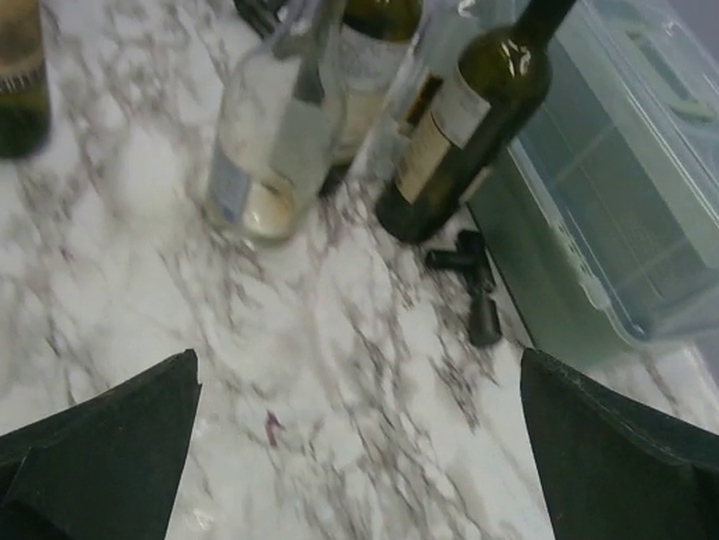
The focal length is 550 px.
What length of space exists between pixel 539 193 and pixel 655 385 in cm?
25.4

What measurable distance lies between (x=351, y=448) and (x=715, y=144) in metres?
0.373

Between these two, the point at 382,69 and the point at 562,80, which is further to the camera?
the point at 562,80

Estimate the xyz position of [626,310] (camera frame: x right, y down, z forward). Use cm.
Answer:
(20.9, 3.2, 41.7)

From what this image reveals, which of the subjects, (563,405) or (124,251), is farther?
(124,251)

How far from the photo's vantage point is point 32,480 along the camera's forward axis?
80 millimetres

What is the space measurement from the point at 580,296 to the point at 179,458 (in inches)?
15.39

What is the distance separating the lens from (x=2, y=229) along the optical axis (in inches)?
16.16

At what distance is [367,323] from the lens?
0.475 meters

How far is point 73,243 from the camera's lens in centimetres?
42.3

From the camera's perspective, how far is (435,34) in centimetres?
46.1

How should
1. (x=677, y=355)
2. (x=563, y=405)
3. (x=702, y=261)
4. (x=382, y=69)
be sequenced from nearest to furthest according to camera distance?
(x=563, y=405), (x=702, y=261), (x=382, y=69), (x=677, y=355)

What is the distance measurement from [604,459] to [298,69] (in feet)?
1.065

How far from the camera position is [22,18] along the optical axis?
0.363 metres

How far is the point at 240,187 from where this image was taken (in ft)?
1.350

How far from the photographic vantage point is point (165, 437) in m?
0.126

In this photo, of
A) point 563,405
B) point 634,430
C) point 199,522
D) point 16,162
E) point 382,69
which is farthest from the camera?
point 16,162

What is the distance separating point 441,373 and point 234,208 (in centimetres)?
22.1

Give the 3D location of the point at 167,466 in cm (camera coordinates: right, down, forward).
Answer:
(-4.5, 4.6, 12.8)

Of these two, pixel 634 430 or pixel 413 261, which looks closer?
pixel 634 430

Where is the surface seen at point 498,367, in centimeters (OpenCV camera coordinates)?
(12.8, 9.0, 49.7)

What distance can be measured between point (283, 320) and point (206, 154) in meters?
0.182

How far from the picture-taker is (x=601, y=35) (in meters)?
0.466
